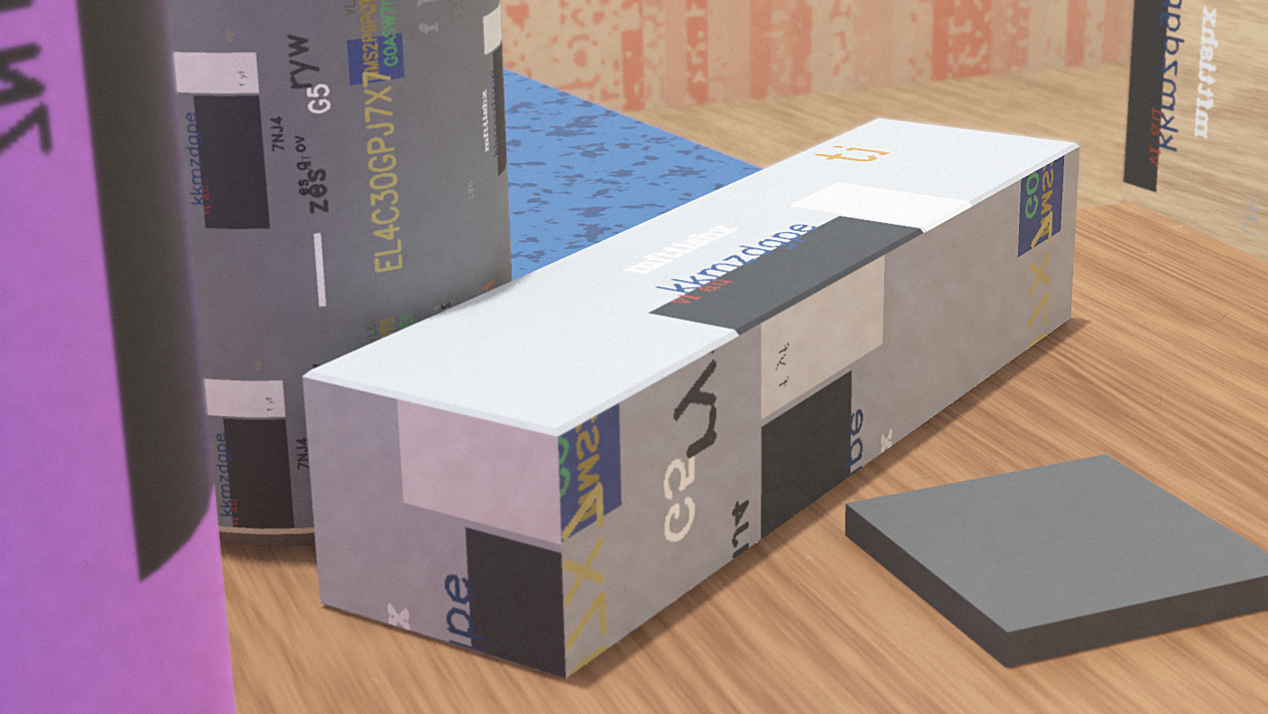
Q1. 70 cm — is the tile at 1061,557 closer than that to the camera?
A1. Yep

Q2. What distance separates the box at 678,388 from the camera? Use centimetres. Roughly is fine.
A2. 32

Q3. Which one is closer to the lens, point 70,283 or point 558,583, in this image?
A3. point 70,283

Q4. Which is the closer of the two, point 372,474 or point 929,187?
A4. point 372,474

Q5. Can you tell how much farther the camera is from point 751,226 than from point 104,650? Use centimetres. Roughly is fine.
A5. 19

Q6. distance camera point 254,99
Use centimetres. Roughly is fine.
A6. 32

Q7. Q: distance between the box at 678,388 and point 372,474? Use centimetres. Roughly is fine.
A7. 5

